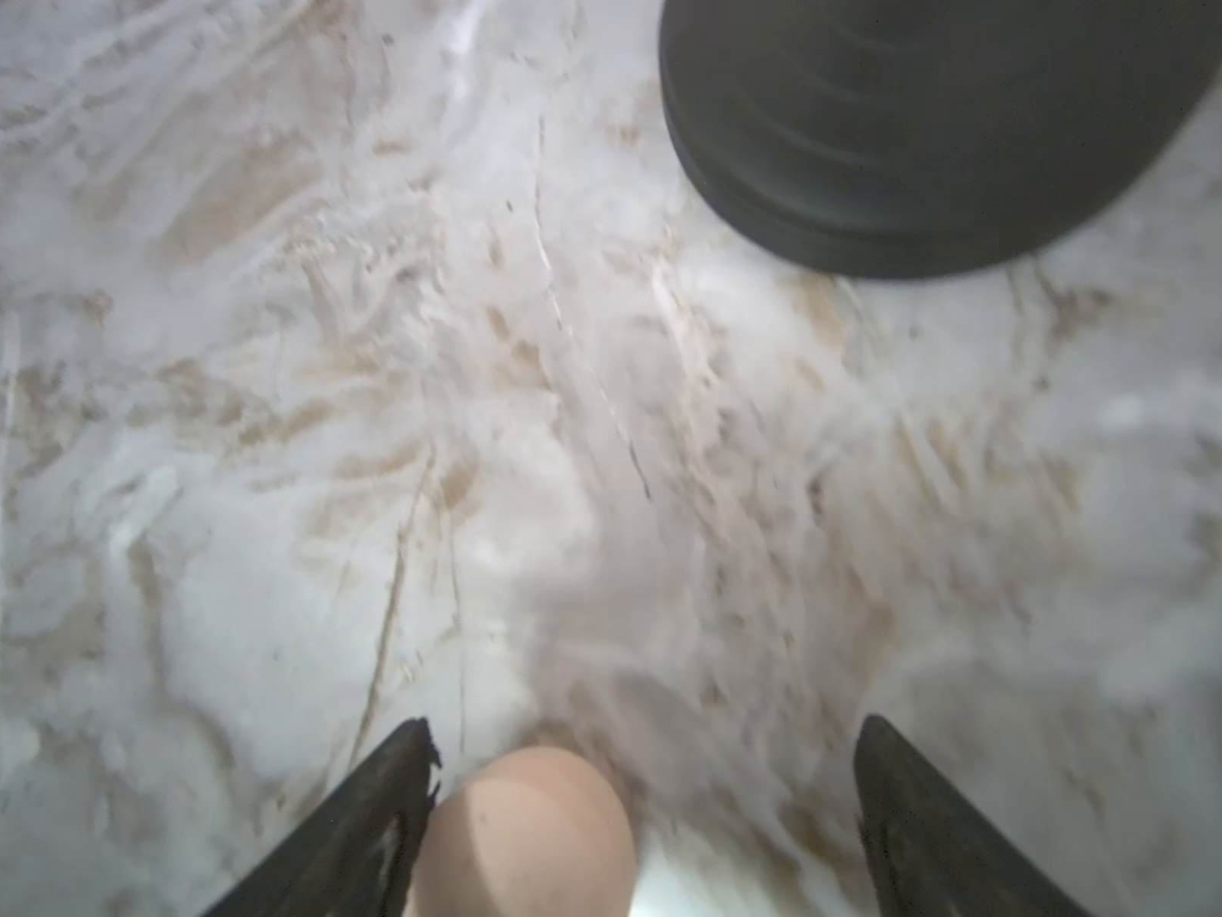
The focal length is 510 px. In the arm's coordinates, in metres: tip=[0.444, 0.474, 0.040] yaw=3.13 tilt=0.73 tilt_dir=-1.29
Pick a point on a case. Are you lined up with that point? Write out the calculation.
Case: at (528, 834)
Where the gripper would land if it went straight down: (659, 723)
Gap right in the image ≈ -0.016 m
Gap up in the image ≈ -0.010 m
Image right, in the arm's axes = (cos(yaw), sin(yaw)) = (cos(3.13), sin(3.13)) = (-1.000, 0.012)
Image up, in the arm's axes = (-sin(yaw), cos(yaw)) = (-0.012, -1.000)
Move = gap right * image right + gap up * image up = -0.016 * (-1.000, 0.012) + (-0.010) * (-0.012, -1.000) = (0.016, 0.010) m
Target = tip + move = (0.444, 0.474) + (0.016, 0.010) = (0.460, 0.484) m
Distance to move = sqrt(0.016^2 + 0.010^2) = 0.019 m
Lined up (within 0.02 m)? 0.019 < 0.02, so yes
